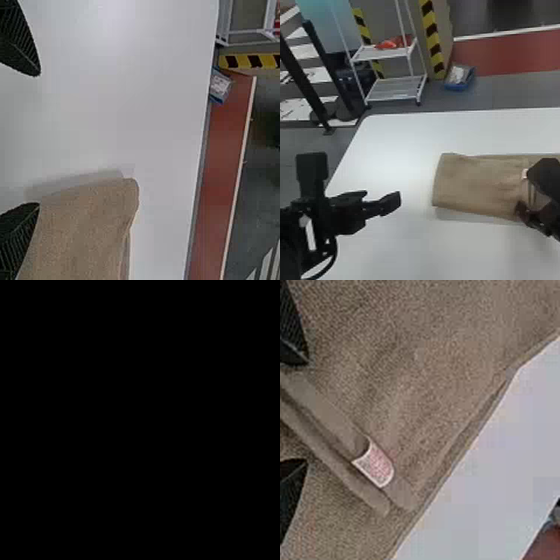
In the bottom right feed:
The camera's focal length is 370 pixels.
For this image, determine the depth of the tag at column 374, row 463. Use centimeters. Use a full sentence. The camera sees the tag at column 374, row 463 at a depth of 21.5 cm.
does the surface at column 554, row 333 sit further than 10 cm away from the lens
Write 1 for yes and 0 for no. 1
Please verify whether the lens is less than 10 cm from the surface at column 335, row 394. Write 1 for yes and 0 for no. 0
Distance of the surface at column 514, row 526 from the lens in centimeters? Use a full sentence. The picture puts the surface at column 514, row 526 at a depth of 40.0 cm.
does the surface at column 435, row 367 sit further than 10 cm away from the lens
Write 1 for yes and 0 for no. 1
Find the distance between the surface at column 514, row 526 and the tag at column 374, row 463. Use centimeters. Use a full sentence. The distance separating the surface at column 514, row 526 and the tag at column 374, row 463 is roughly 24.4 cm.
